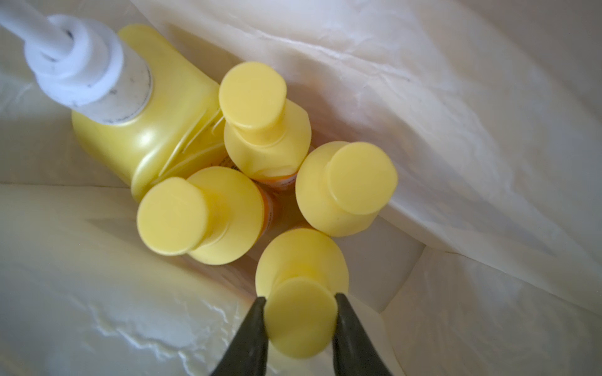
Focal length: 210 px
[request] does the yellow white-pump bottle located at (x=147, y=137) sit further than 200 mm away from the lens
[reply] no
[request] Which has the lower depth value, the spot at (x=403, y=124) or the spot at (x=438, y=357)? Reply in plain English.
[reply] The spot at (x=403, y=124), it seems.
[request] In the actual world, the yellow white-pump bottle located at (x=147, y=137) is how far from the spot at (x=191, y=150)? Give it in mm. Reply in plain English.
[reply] Just about 21 mm.
